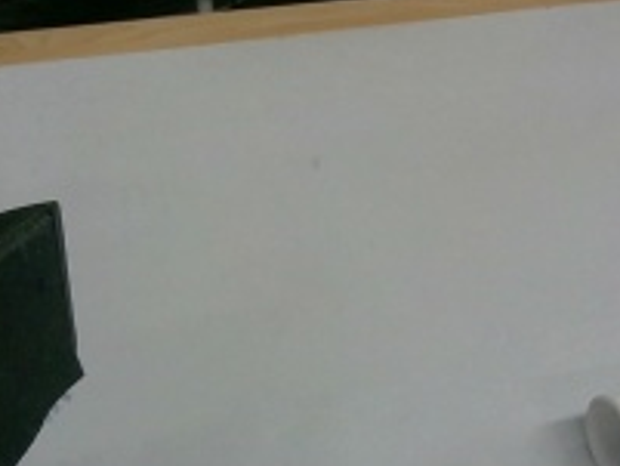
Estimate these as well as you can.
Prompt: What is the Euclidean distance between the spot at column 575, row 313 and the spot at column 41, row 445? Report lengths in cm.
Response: Roughly 18.2 cm.

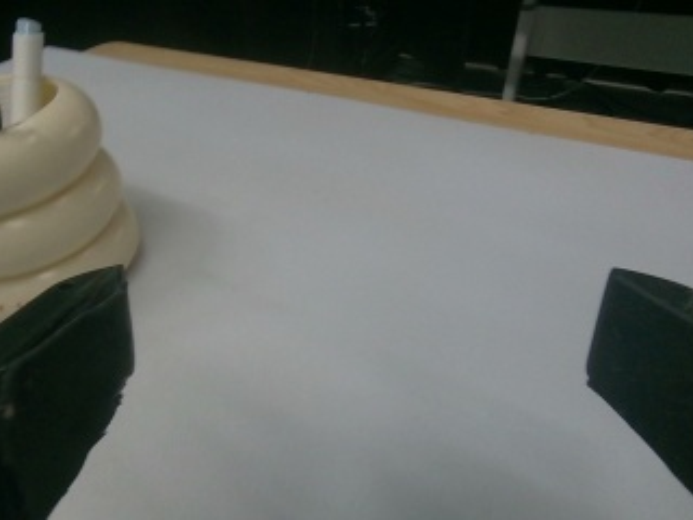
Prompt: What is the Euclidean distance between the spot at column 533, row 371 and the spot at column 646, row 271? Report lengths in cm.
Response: Roughly 9.8 cm.

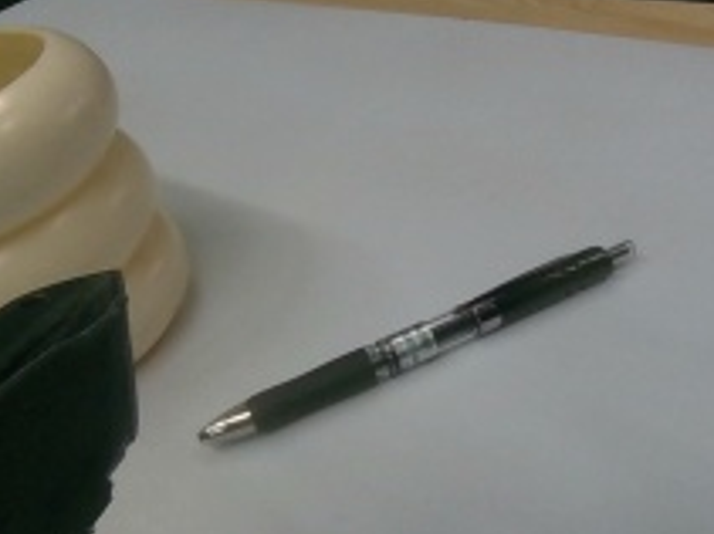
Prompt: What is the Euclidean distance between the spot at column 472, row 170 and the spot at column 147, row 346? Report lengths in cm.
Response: Roughly 14.6 cm.

